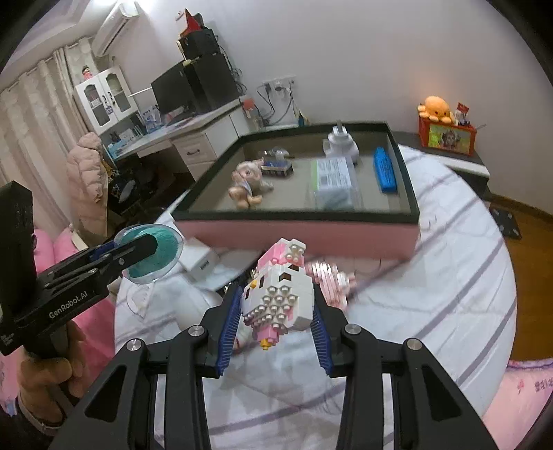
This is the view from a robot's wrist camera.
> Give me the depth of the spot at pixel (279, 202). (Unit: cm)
28.8 centimeters
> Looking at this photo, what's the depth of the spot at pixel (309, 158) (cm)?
35.3 centimeters
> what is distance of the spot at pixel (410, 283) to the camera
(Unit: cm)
16.1 centimeters
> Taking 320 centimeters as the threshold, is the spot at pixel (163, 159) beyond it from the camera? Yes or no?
no
